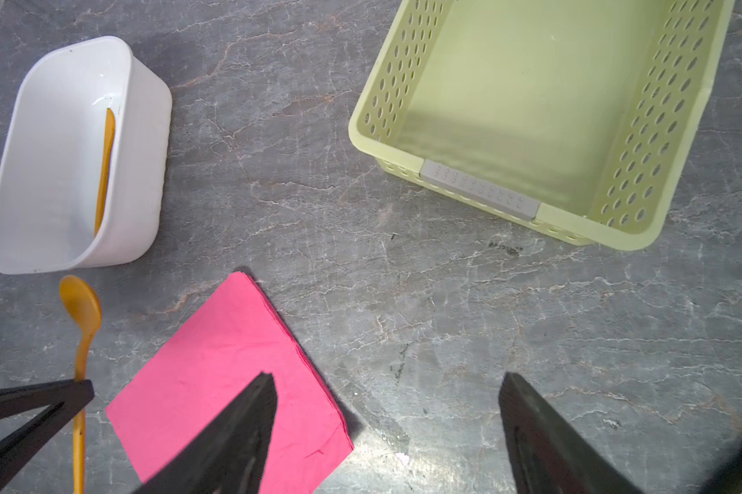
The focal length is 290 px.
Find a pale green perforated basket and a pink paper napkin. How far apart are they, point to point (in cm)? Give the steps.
Pale green perforated basket: pixel (537, 92), depth ≈ 27.9 cm
Pink paper napkin: pixel (235, 340), depth ≈ 29.5 cm
Offset in the image plane ≈ 37.2 cm
Depth offset = 29.5 - 27.9 = 1.6 cm
Straight-line distance = √(offset in the image plane² + depth offset²) = √(37.2² + 1.6²) = 37.2 cm
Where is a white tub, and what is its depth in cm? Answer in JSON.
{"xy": [87, 77], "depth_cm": 36.9}
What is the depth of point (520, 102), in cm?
28.0
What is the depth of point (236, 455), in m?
0.073
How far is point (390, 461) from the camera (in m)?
0.249
